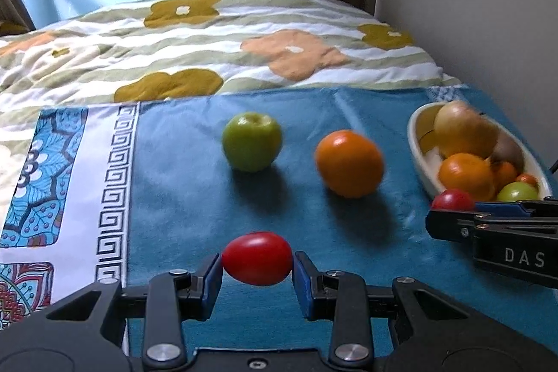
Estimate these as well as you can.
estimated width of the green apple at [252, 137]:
5.0 centimetres
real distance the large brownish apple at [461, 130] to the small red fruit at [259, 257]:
25.2 centimetres
